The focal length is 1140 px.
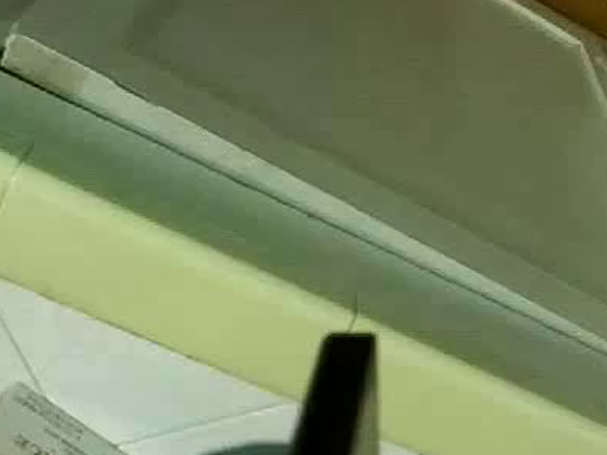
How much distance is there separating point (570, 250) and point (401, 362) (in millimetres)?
169

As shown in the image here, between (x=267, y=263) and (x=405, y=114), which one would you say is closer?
(x=267, y=263)

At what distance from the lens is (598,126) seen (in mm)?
809

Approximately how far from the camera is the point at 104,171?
0.503m

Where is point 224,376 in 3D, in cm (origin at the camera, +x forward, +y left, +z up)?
(53.2, 3.5, -6.9)

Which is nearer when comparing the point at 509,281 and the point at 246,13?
the point at 509,281

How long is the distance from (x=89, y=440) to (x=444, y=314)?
6.77 inches

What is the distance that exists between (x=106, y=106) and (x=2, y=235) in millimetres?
74

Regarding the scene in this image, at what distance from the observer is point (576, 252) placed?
63.3 centimetres

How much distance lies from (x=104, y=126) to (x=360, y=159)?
14.0cm

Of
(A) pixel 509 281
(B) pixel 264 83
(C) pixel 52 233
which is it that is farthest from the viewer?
(B) pixel 264 83

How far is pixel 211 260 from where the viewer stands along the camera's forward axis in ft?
1.640

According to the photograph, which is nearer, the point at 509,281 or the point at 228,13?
the point at 509,281

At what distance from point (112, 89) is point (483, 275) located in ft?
0.627

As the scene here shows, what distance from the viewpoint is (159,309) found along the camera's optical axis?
1.696 feet

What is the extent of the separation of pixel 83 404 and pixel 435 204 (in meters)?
0.201

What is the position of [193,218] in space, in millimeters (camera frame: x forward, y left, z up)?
(505, 46, 4)

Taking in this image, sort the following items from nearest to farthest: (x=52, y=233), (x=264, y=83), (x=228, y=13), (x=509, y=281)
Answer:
(x=52, y=233) → (x=509, y=281) → (x=264, y=83) → (x=228, y=13)

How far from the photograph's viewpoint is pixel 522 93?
788 millimetres

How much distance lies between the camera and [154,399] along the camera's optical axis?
54.2cm

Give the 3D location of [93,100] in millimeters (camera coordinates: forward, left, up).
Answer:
(532, 92, 57)

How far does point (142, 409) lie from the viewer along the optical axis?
54.5 centimetres

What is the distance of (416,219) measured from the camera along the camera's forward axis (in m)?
0.555
